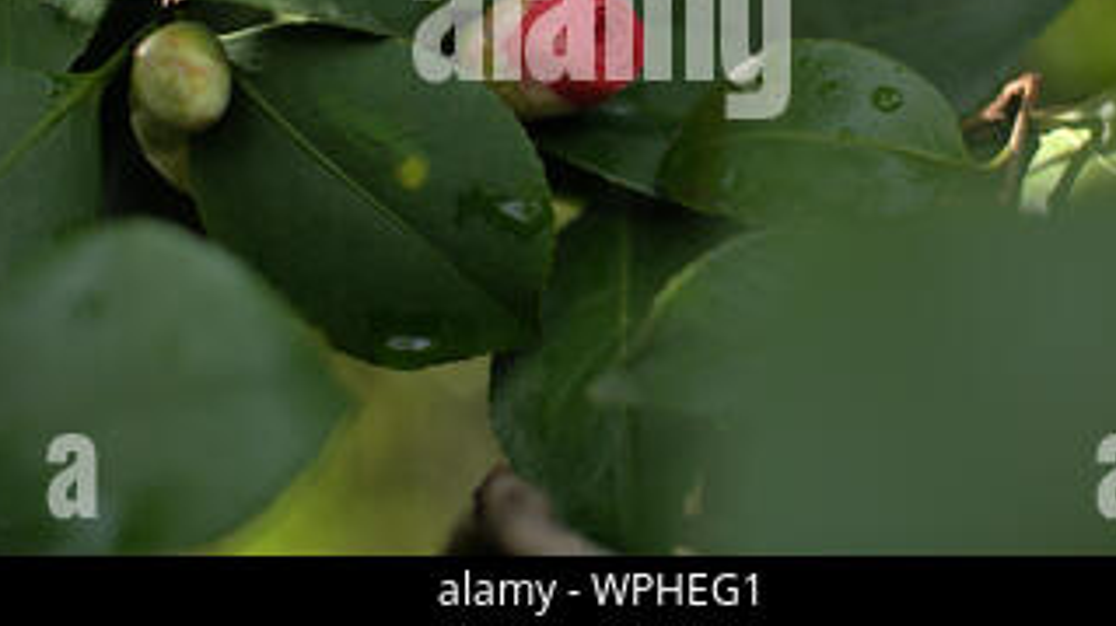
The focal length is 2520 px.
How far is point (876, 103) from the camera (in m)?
0.437
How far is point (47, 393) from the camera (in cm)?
35.3
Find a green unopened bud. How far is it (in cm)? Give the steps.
Location: (180, 78)
Opposite edges: (176, 26), (187, 131)
Apparent size = √((187 - 176)² + (131 - 26)²) = 106 px
Actual size ≈ 1.8 cm
Depth = focal length · actual size / apparent size = 2520 · 1.8 / 106 = 42.8 cm
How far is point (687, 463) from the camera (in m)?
0.413
